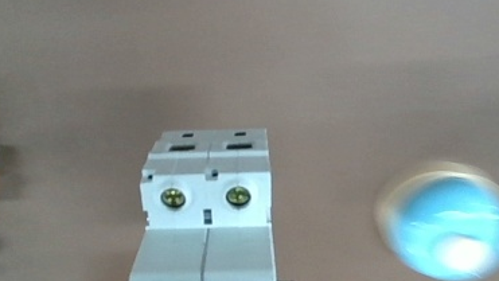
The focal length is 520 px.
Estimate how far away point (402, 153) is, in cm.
29.0
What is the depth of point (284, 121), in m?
0.285
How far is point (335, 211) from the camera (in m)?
0.305
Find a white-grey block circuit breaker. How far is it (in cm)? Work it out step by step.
Pixel: (203, 277)
Edges: (132, 272), (274, 264)
Apparent size = √((274 - 132)² + (272 - 264)²) = 142 px
Real size ≈ 3.5 cm
Depth = focal length · real size / apparent size = 520 · 3.5 / 142 = 12.8 cm
